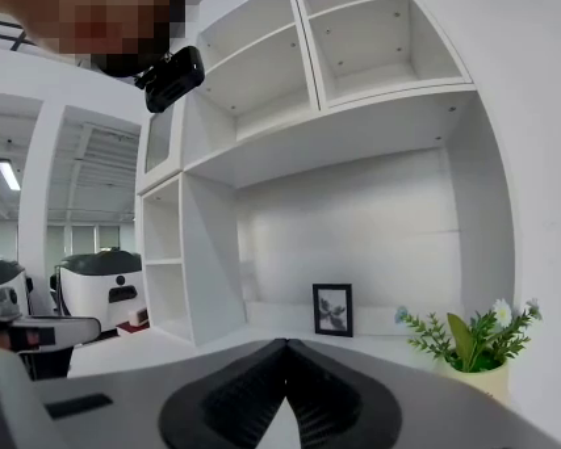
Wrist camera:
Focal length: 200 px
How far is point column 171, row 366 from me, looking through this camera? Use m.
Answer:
I'd say 0.365m.
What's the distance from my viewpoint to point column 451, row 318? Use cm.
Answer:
It's roughly 20.8cm from the lens.
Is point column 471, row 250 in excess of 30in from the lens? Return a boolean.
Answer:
False
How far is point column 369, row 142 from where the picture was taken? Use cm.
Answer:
Estimated at 44.3cm.
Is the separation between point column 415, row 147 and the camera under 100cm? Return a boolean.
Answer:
True
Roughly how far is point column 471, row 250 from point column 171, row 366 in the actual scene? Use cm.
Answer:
That's roughly 75.1cm.
